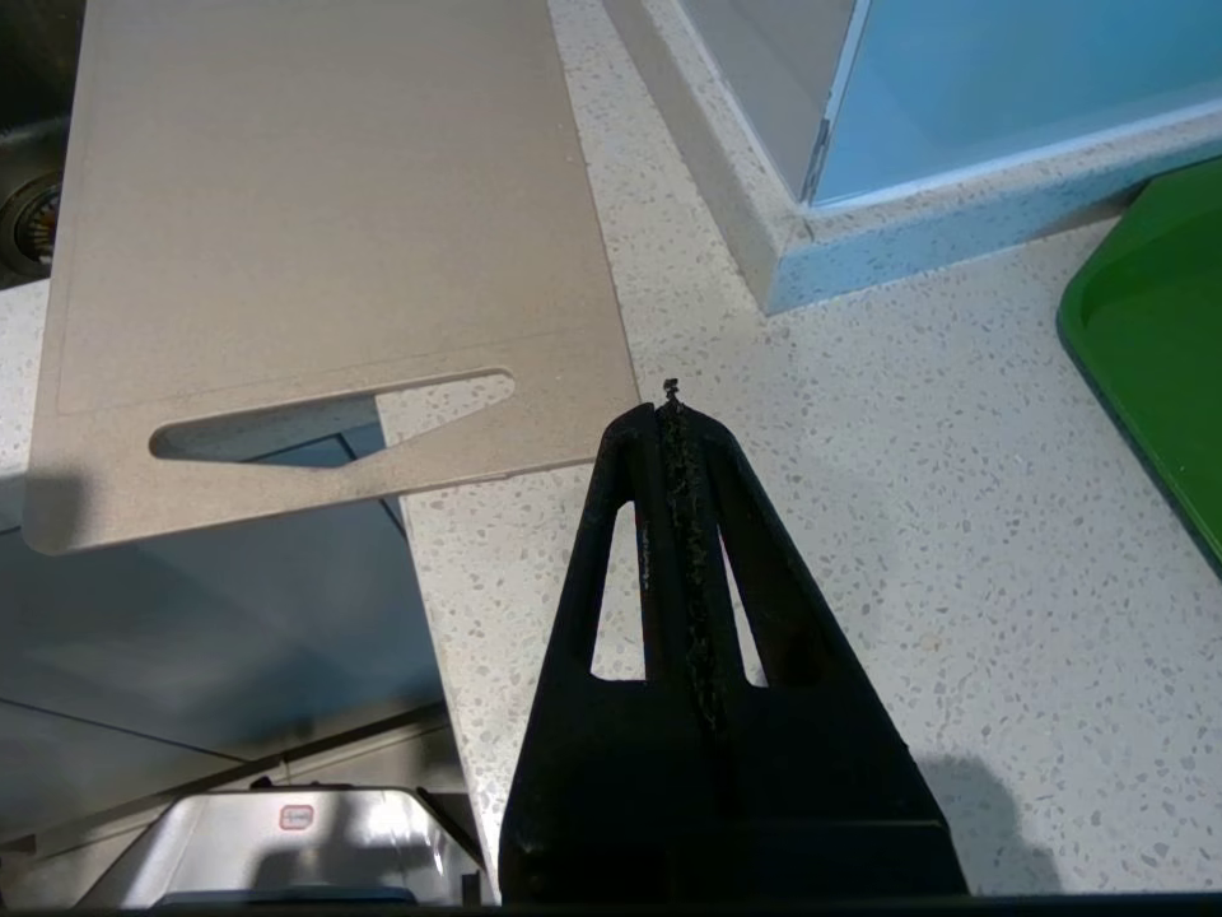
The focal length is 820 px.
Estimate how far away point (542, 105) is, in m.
0.397
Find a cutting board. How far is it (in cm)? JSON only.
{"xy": [303, 217], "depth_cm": 37.6}
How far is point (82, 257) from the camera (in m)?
0.372
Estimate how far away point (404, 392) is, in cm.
34.2
